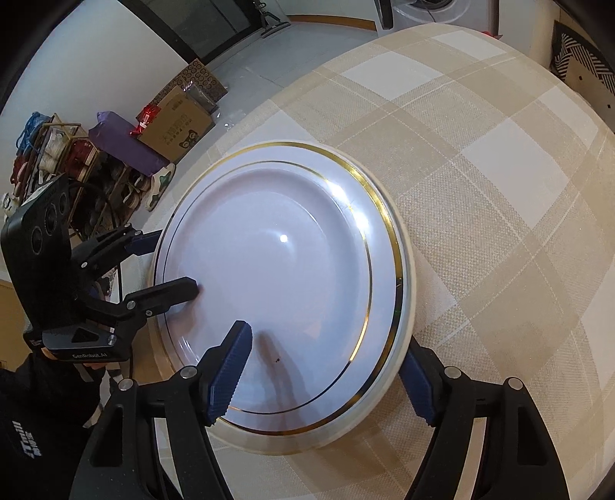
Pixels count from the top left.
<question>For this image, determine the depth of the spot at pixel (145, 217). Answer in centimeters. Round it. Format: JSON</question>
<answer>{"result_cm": 104}</answer>
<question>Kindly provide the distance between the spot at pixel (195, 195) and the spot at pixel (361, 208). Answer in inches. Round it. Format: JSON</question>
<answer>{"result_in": 4}</answer>
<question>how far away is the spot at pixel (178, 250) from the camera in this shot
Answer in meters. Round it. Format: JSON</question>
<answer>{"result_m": 0.14}</answer>
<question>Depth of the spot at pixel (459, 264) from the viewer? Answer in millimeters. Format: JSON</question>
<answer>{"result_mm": 94}</answer>
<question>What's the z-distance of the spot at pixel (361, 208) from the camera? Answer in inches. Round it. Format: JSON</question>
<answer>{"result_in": 4}</answer>
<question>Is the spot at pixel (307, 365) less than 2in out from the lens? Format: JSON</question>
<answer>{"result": false}</answer>
